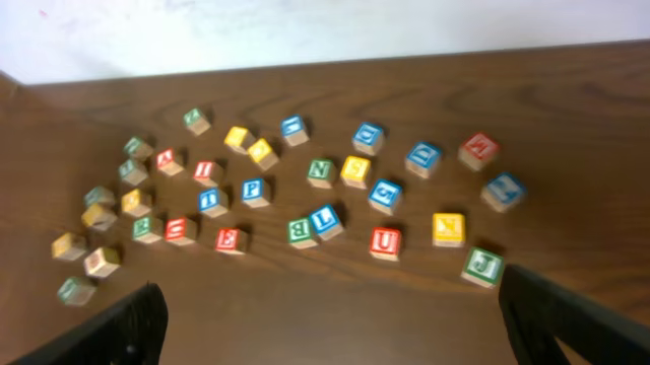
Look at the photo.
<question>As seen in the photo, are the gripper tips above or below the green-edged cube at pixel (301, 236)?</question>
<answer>The gripper tips appear below the green-edged cube at pixel (301, 236) in the photo.</answer>
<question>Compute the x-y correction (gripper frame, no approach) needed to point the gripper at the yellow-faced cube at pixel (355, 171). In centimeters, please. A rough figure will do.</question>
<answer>Move the gripper 4 centimeters right and 9 centimeters down.</answer>
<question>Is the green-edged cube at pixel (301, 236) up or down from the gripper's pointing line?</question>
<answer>To aim directly at the green-edged cube at pixel (301, 236), the end effector must shift, in its own frame, down.</answer>
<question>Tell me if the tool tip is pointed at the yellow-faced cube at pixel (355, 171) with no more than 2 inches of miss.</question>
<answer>no</answer>
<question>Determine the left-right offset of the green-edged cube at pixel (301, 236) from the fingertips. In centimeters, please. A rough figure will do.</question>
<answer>Should be 3 centimeters left.</answer>
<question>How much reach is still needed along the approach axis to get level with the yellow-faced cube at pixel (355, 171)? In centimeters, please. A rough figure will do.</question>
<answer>Around 32 centimeters to go.</answer>
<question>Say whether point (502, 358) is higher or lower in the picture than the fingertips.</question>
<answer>In the picture, point (502, 358) appears lower than the fingertips.</answer>
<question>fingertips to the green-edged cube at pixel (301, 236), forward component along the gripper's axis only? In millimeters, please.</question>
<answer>That'd be 270 millimeters.</answer>
